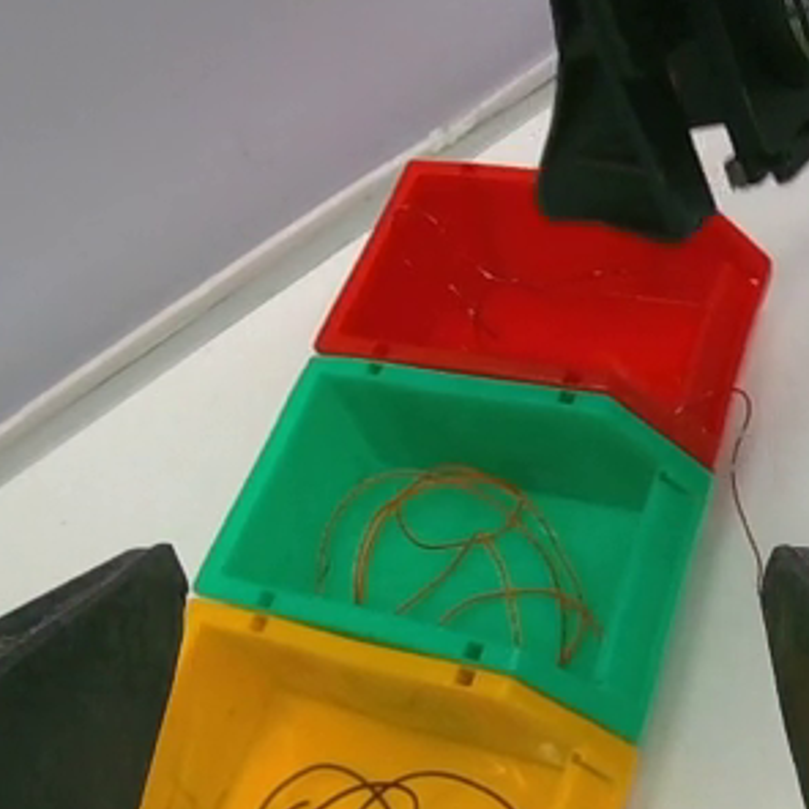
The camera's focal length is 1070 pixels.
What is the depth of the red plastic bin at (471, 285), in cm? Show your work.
True size ≈ 18.4 cm
Edge pixels: (369, 241), (744, 350)
Size in the image = √((744 - 369)² + (350 - 241)²) = 391 px
Distance from the camera = focal length · true size / size in the image = 1070 · 18.4 / 391 = 50.4 cm
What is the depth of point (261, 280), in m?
0.634
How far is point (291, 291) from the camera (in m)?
0.609
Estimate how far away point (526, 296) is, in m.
0.558
